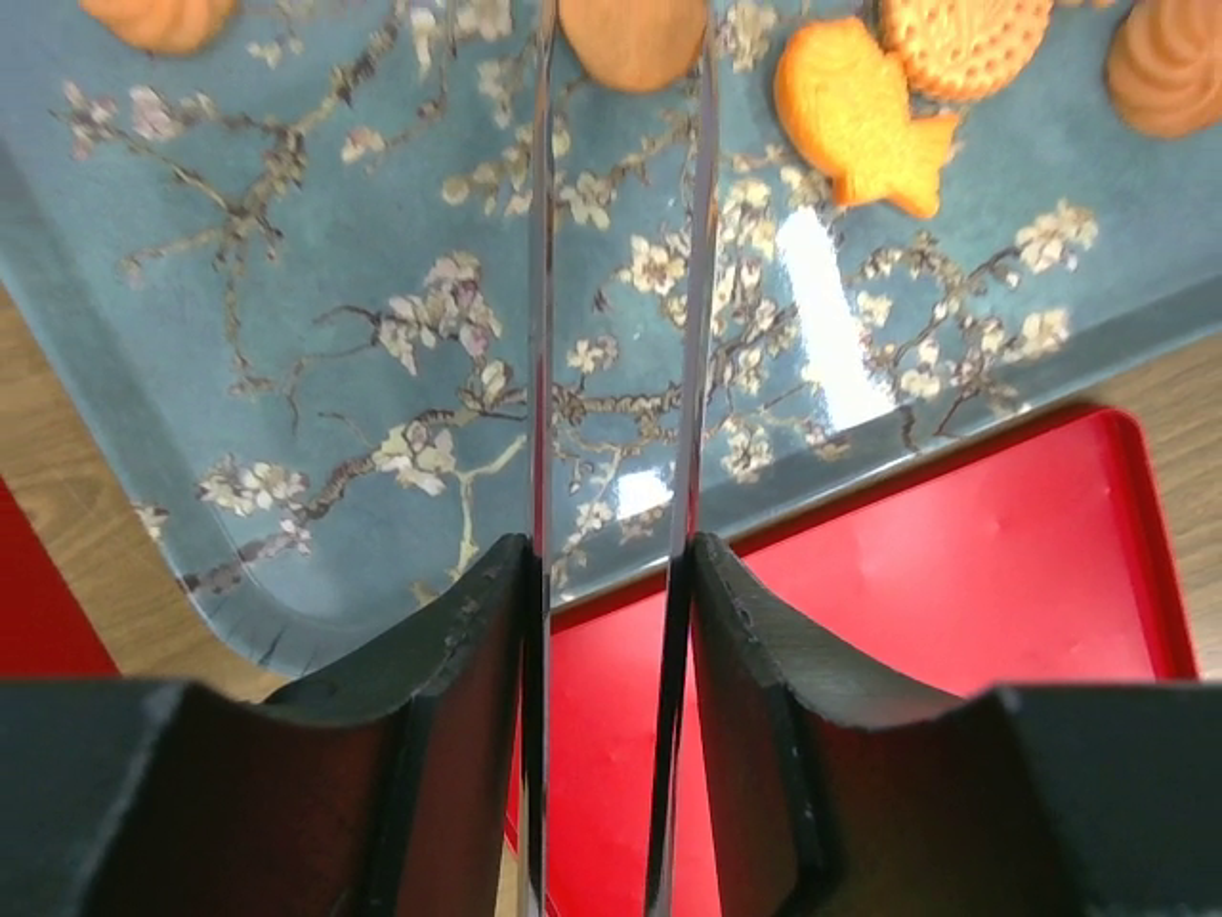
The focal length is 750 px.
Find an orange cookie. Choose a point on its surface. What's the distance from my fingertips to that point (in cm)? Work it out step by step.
Where the fingertips would meet: at (608, 553), depth ~ 14.9 cm
Orange cookie: at (965, 48), depth ~ 20.6 cm
Ahead = object depth - fingertip depth = 20.6 - 14.9 = 5.7 cm
Right of the fingertips ~ 9.9 cm
Down from the fingertips ~ -13.3 cm
Straight-line distance = sqrt(ahead**2 + right**2 + down**2) = sqrt(5.7**2 + 9.9**2 + (-13.3)**2) = 17.5 cm
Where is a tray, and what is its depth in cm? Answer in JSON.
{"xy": [264, 237], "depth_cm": 21.7}
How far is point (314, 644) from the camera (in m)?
0.239
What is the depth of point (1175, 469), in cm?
25.5
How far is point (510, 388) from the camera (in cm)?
23.1
